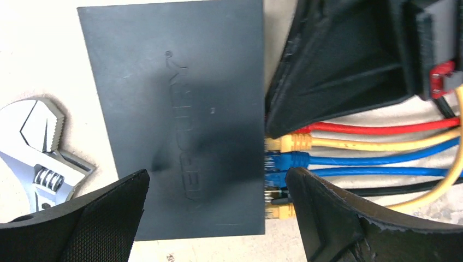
I want to know the distance between the gripper fingertips and the switch at (180, 109). Give it in centimeters. Round it. Digits only. Answer: 5
How far off are the gripper fingertips from the adjustable wrench at (38, 153)? Give it in centimeters. Round it. Digits only. Answer: 13
